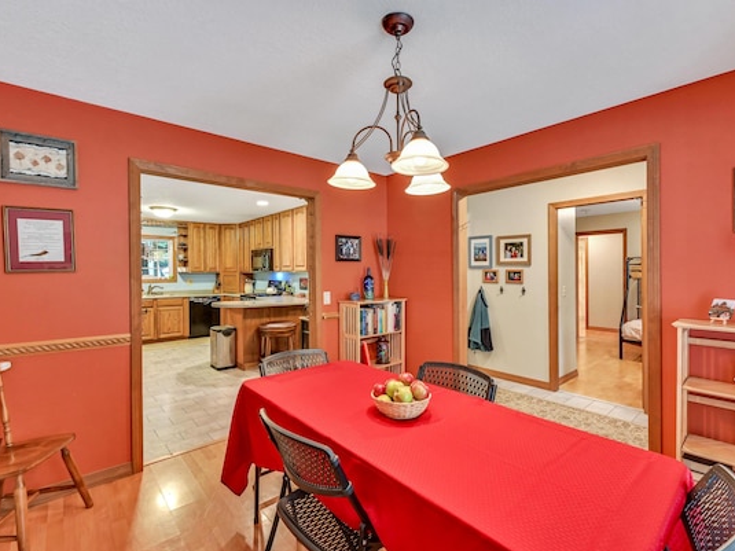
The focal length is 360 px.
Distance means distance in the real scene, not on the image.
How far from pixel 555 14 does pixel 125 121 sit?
263cm

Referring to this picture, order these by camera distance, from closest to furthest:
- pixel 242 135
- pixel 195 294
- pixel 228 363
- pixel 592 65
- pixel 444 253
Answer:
pixel 592 65
pixel 242 135
pixel 444 253
pixel 228 363
pixel 195 294

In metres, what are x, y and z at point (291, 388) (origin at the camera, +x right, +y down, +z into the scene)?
(-0.39, 0.59, 1.93)

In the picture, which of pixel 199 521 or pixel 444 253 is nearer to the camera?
pixel 199 521

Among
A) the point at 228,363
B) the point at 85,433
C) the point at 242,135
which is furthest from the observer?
the point at 228,363

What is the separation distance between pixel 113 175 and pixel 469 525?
281 centimetres

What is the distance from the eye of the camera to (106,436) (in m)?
2.47

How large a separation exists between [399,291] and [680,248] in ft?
7.83

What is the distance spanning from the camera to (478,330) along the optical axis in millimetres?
4557

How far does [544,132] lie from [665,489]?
2.44 meters

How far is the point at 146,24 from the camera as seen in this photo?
1607mm

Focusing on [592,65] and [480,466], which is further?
[592,65]

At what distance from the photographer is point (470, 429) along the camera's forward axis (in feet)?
4.63

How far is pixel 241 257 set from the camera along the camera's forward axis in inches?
312

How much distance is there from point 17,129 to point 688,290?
403cm

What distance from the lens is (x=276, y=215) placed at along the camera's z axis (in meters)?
6.43

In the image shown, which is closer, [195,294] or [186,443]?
[186,443]

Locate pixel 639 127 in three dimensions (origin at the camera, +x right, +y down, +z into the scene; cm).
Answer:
(173, -94, 224)

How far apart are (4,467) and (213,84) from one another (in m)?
2.23

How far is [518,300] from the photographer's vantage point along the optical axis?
4.31 metres

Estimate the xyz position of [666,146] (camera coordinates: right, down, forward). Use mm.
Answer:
(1824, -786, 2140)

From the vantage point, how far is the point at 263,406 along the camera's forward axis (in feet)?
5.95

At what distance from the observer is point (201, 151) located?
9.24ft
